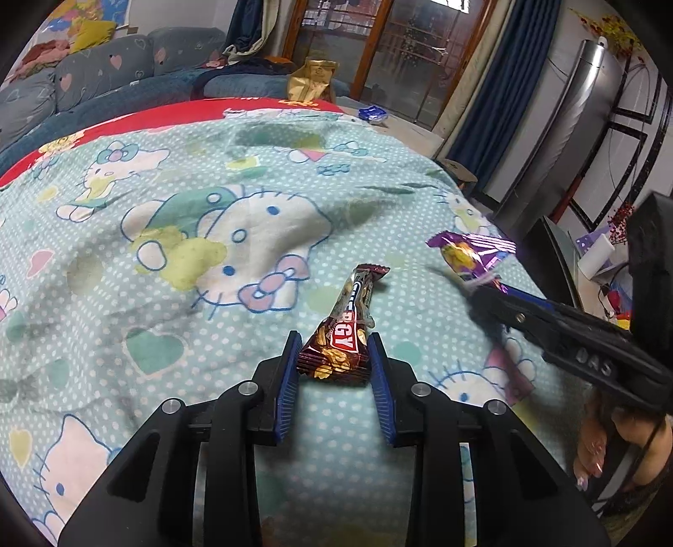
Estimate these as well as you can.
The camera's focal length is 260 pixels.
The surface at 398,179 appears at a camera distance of 22.5 centimeters.
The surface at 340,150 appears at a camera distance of 28.0 centimeters.
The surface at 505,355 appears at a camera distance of 14.6 centimeters.
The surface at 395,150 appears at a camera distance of 29.5 centimeters.
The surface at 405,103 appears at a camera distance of 185.2 centimeters.
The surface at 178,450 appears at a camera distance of 4.8 centimeters.
